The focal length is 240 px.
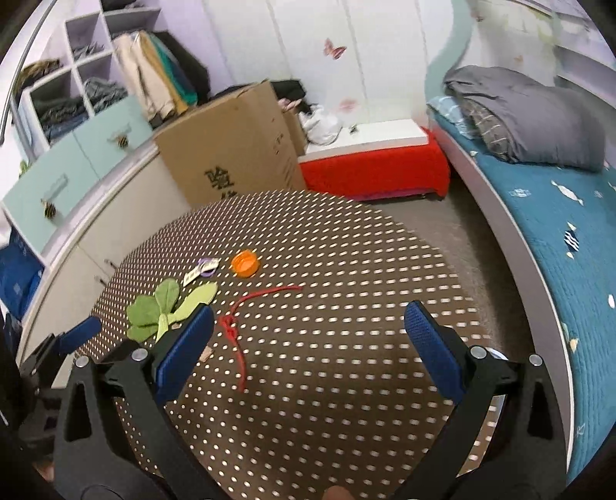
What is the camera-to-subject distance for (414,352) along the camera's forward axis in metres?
0.149

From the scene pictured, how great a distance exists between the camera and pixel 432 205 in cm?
122.4

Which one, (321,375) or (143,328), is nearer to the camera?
(321,375)

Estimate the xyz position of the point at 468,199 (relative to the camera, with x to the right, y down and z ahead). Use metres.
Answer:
(0.941, -0.222, 1.166)

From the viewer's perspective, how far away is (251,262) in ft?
0.810

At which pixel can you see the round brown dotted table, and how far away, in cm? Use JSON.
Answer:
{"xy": [346, 404], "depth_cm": 13.6}

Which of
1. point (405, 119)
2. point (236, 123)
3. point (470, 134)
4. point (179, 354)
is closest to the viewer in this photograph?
point (179, 354)

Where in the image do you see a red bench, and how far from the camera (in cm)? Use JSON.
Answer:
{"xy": [373, 169], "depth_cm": 114.9}

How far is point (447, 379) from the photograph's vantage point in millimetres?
63

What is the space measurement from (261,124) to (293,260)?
0.671 metres

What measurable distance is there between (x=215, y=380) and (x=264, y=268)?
0.422ft

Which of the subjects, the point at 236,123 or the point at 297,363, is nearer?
the point at 297,363

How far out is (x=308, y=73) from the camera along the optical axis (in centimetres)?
112.9

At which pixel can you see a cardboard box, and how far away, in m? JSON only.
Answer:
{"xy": [230, 146], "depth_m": 0.767}

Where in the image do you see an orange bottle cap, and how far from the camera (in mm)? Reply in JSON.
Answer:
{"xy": [245, 262], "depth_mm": 250}

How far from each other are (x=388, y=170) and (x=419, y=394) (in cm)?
115.6

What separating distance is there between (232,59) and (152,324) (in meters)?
1.453

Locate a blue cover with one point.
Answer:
(558, 231)

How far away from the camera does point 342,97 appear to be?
1.215 metres

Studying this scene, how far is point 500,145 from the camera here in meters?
0.633

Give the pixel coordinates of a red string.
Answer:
(234, 331)

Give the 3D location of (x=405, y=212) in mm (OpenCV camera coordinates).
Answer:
(535, -139, 1247)

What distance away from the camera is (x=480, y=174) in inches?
28.46
